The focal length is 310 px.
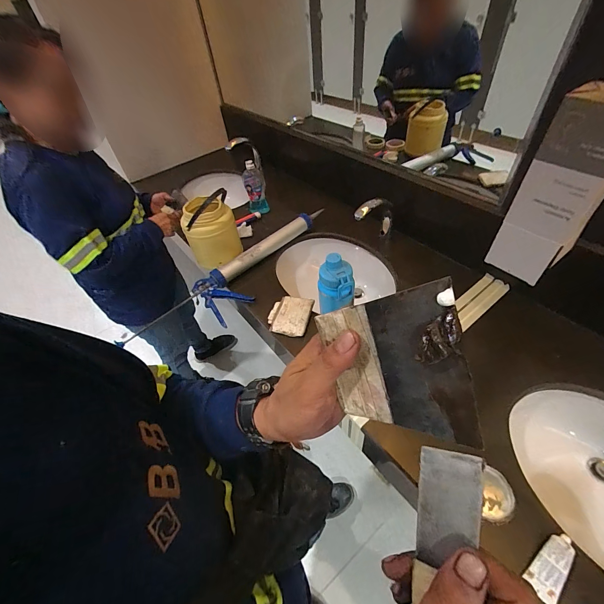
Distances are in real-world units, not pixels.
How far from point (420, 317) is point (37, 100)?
98.3cm

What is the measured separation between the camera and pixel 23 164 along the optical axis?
2.357 ft

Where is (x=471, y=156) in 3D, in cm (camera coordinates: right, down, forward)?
(79.3, -68.0, 143.2)

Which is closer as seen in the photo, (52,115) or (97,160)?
(52,115)

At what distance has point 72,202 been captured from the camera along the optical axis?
0.791 meters

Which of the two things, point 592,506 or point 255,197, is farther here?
point 255,197

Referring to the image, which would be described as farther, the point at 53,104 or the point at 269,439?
the point at 53,104

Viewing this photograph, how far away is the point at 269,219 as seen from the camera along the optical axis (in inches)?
48.29

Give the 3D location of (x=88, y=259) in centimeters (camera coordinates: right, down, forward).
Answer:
(-55.0, -11.0, 78.9)

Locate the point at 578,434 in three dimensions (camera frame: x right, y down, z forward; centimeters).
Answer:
(64.4, 30.9, 71.6)

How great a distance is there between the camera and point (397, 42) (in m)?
1.492

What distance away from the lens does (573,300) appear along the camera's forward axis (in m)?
1.007

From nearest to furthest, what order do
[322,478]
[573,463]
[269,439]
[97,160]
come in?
[269,439] → [322,478] → [573,463] → [97,160]

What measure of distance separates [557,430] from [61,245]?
1311 millimetres

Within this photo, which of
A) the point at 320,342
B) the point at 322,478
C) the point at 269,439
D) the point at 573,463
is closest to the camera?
the point at 320,342

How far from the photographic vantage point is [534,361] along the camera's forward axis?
2.406ft

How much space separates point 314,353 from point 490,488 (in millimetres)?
558

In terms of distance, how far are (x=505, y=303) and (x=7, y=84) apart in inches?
51.89

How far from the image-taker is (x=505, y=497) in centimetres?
54.7

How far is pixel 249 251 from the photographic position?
100.4 cm

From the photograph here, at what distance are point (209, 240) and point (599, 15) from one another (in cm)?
92.3

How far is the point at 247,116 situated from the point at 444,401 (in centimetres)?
145.4

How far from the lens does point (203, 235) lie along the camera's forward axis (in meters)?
0.912
